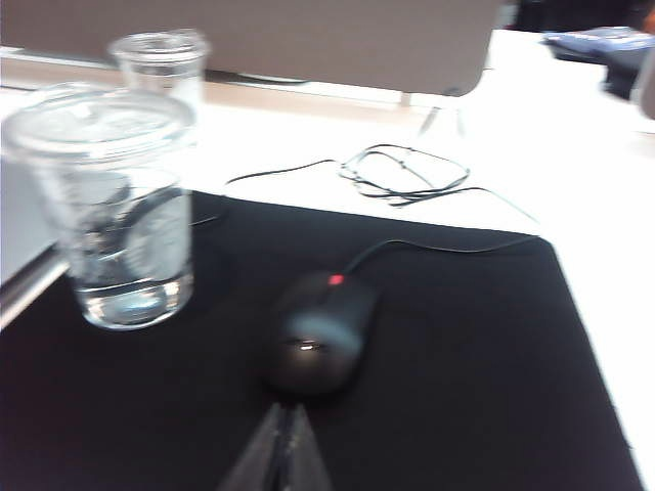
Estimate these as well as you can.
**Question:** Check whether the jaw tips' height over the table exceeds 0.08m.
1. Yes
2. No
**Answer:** 1. Yes

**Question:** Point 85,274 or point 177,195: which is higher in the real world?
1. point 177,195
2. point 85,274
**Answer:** 1. point 177,195

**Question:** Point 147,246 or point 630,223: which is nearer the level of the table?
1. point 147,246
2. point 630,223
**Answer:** 2. point 630,223

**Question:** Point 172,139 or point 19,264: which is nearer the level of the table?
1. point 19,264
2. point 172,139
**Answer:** 1. point 19,264

